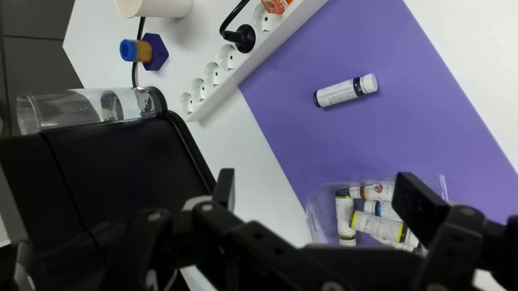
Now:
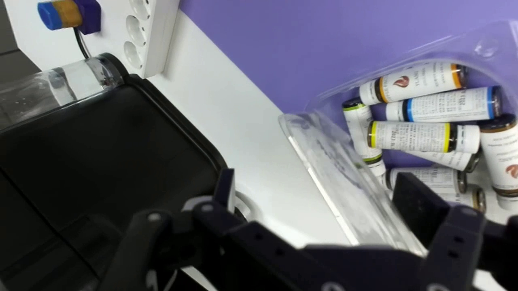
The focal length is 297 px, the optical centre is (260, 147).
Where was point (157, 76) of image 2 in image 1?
[195, 122]
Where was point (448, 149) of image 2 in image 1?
[400, 241]
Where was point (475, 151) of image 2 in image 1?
[416, 246]
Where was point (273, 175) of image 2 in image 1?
hidden
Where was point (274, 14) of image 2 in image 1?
[307, 117]
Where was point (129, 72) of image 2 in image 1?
[169, 108]
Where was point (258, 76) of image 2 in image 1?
[279, 151]
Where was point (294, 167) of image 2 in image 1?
[283, 224]
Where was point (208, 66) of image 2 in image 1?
[242, 130]
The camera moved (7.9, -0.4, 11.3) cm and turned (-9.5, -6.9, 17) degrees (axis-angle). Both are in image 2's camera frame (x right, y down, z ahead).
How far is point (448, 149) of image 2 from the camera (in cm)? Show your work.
Match in image 1: (400, 241)
Lens distortion: small
Without the rotation = (400, 241) rotated by (9.5, 6.9, -17) degrees = (457, 143)
Disparity in x = 457 - 448 = 9 px, too small to triangulate
Estimated depth ≈ 23.1 cm
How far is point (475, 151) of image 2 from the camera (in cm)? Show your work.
Match in image 1: (416, 246)
Lens distortion: small
Without the rotation = (416, 246) rotated by (9.5, 6.9, -17) degrees = (476, 143)
Disparity in y = 143 - 151 = -8 px, too small to triangulate
Estimated depth ≈ 22.4 cm
